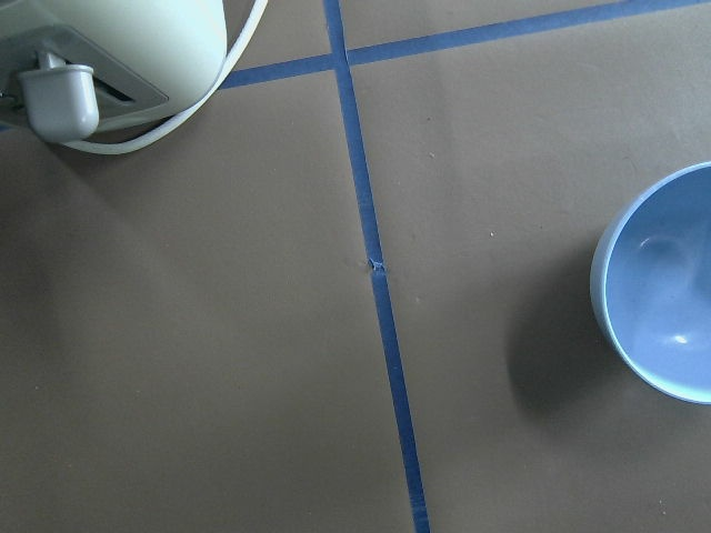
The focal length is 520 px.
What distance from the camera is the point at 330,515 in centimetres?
34.6

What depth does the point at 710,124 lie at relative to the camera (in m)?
0.329

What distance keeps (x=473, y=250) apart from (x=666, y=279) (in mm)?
126

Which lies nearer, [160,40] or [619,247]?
[160,40]

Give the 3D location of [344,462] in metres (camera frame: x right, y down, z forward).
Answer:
(-0.007, 0.128, 0.343)

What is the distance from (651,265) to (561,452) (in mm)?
135

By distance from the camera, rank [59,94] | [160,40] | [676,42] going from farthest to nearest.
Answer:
[676,42] > [160,40] > [59,94]

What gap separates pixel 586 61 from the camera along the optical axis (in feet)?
1.073

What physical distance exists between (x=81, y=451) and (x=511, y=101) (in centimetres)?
36.3

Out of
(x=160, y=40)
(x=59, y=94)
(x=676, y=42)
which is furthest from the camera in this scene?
(x=676, y=42)

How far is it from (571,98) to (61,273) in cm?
34.8

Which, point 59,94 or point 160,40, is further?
point 160,40

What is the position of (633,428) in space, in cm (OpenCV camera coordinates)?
(18.4, 10.5, 34.1)

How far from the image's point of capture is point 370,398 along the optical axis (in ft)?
1.118

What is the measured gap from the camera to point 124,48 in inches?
8.43

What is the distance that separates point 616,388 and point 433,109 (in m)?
0.218

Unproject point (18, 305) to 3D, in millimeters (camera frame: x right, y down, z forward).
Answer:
(-221, 24, 338)

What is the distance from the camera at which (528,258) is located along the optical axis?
33.5 centimetres

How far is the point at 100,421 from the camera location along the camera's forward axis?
1.123ft

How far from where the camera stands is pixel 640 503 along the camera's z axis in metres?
0.344

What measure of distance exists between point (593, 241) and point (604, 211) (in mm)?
20

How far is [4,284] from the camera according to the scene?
33.7cm
